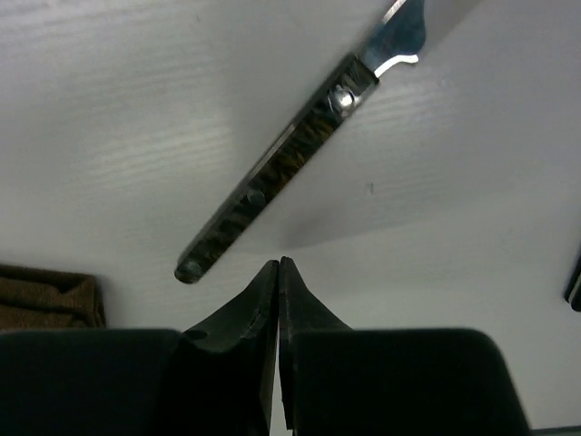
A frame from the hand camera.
Q: So which is further, the spot at column 107, row 292 or the spot at column 430, row 123?
A: The spot at column 107, row 292 is farther.
Q: Is the spot at column 290, row 181 less than 10 cm out from the lens?
A: No.
Q: Find the depth of the case @ column 45, row 300.
A: Around 15.7 cm.
Q: Could you tell me how far apart the spot at column 430, row 123 and the case @ column 45, row 300 really are?
A: approx 17.7 cm
Q: What is the distance between the camera and the spot at column 535, row 266?
A: The spot at column 535, row 266 sits about 17.7 cm away.
Q: How far off is the spot at column 531, row 173 from the spot at column 290, row 181?
A: Close to 9.9 cm.
Q: Estimate the distance from the camera to the spot at column 531, row 173.
A: 14.5 cm.
